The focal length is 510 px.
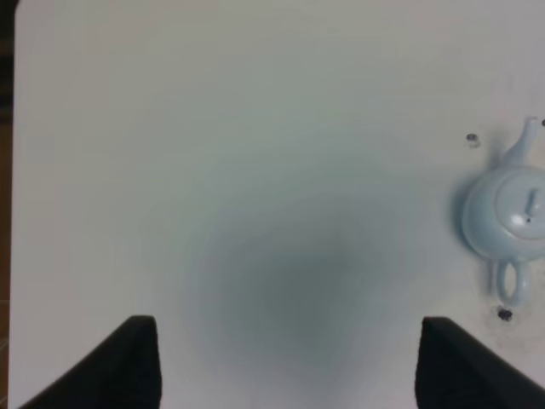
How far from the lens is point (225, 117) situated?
1.525 ft

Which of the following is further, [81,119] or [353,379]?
[81,119]

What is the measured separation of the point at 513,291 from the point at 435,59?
209mm

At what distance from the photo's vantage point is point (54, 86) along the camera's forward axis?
0.482 meters

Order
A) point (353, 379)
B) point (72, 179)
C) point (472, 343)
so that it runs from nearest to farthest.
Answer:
point (472, 343)
point (353, 379)
point (72, 179)

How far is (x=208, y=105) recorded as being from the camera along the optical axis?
1.536 feet

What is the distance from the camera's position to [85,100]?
0.477 m

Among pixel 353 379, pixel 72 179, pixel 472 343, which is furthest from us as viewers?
pixel 72 179

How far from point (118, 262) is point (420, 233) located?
25.8cm

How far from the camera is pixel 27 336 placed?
17.32 inches

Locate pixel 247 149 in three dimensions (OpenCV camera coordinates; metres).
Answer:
(-0.027, -0.052, 0.458)

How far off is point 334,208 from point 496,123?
15.7cm

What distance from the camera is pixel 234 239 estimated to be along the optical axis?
0.443 metres

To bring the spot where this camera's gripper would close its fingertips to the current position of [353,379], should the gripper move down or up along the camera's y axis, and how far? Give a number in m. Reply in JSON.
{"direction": "down", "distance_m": 0.106}

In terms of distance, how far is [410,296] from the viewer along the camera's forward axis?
42.5 cm

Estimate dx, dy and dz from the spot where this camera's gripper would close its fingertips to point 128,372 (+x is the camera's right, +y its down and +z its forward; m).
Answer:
(-0.032, 0.002, -0.023)

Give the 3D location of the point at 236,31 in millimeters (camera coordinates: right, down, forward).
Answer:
(-38, -164, 479)

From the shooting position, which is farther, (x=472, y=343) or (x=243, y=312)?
(x=243, y=312)

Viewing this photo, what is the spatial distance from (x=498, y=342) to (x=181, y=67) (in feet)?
1.175

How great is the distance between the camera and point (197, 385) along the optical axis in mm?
421

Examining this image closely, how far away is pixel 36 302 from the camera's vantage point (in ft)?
1.461

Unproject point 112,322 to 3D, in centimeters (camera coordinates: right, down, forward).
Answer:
(-13.8, 9.6, 43.7)

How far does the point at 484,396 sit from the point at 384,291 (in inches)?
13.49

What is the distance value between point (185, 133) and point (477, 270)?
0.905 feet

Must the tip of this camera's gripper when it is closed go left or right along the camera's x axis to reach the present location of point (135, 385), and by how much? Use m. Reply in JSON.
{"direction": "left", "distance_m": 0.032}

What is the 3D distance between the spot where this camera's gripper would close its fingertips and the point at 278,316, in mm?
310
